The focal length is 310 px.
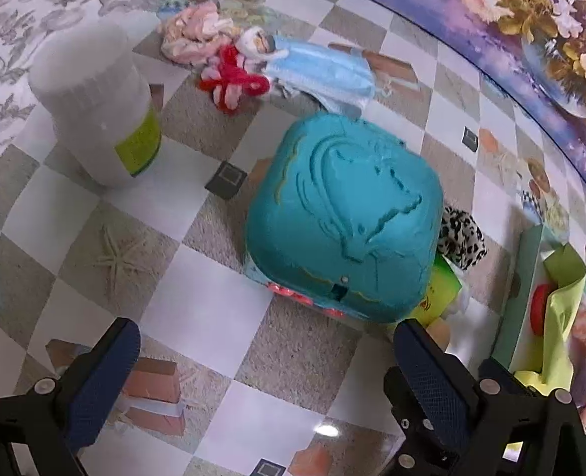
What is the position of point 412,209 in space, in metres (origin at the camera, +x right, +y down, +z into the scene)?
(0.051, -0.012, 0.122)

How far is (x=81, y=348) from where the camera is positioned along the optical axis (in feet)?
0.499

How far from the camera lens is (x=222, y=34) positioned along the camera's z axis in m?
0.201

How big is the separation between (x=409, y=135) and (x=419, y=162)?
0.433 ft

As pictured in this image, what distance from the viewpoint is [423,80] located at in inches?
10.62

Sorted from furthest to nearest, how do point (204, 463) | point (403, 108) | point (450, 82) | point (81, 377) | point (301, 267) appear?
1. point (450, 82)
2. point (403, 108)
3. point (204, 463)
4. point (301, 267)
5. point (81, 377)

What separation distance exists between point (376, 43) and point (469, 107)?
0.124 m

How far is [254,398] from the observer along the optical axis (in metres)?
0.172

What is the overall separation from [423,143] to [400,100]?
1.83 inches

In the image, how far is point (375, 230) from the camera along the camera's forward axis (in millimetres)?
117

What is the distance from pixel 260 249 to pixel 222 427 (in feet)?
0.426

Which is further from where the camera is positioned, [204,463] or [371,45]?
[371,45]

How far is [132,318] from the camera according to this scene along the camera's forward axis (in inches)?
6.50

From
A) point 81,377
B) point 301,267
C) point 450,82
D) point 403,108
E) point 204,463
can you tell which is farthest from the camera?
point 450,82

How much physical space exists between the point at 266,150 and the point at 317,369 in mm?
153

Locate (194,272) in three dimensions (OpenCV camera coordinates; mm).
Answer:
(-60, 21, 181)

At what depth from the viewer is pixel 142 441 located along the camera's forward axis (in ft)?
0.484

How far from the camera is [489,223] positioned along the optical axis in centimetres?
24.6

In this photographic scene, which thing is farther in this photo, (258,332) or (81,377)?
(258,332)

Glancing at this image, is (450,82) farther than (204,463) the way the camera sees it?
Yes

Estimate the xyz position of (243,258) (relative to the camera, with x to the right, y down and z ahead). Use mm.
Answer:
(-31, 13, 190)

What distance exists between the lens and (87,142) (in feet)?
0.396

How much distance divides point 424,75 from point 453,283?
0.718 feet
